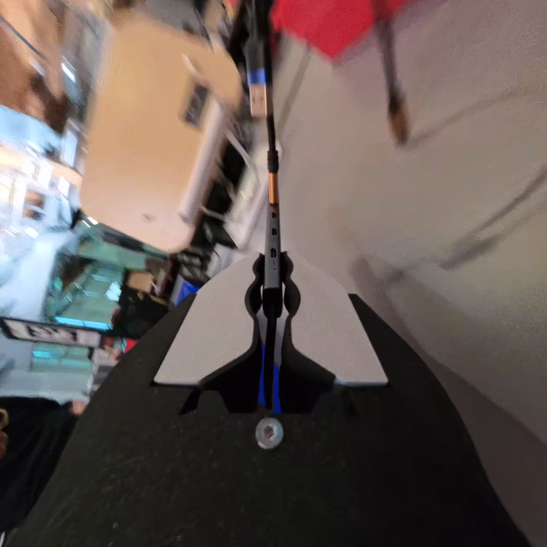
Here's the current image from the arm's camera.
the slim grey adapter at (273, 236) distance from lens ... 13 centimetres
nearer item, the point at (285, 388) vs the point at (241, 342) ... The point at (241, 342)
the point at (439, 170) observed depth ... 17 centimetres
the point at (543, 469) camera range ... 10 centimetres
nearer of the point at (165, 328) and the point at (416, 345) ... The point at (165, 328)
the point at (439, 299) depth value ... 15 centimetres
